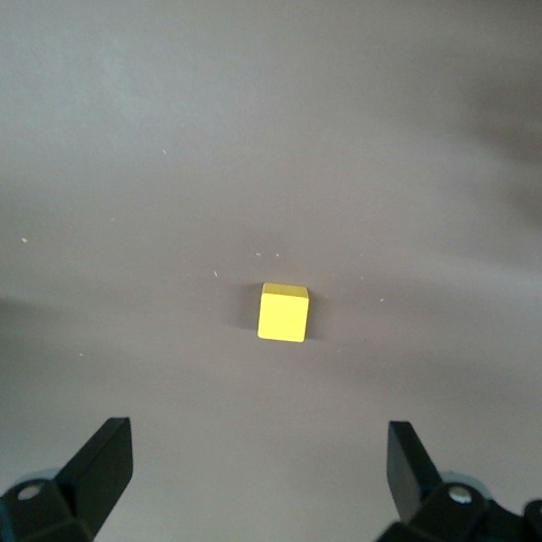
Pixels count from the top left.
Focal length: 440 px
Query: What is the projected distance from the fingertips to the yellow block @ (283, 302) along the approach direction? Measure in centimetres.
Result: 29.3
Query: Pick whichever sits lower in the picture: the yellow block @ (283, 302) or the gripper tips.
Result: the gripper tips
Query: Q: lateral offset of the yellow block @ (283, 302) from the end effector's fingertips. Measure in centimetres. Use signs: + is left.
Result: -0.4
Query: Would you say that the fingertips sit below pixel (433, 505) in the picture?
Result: no
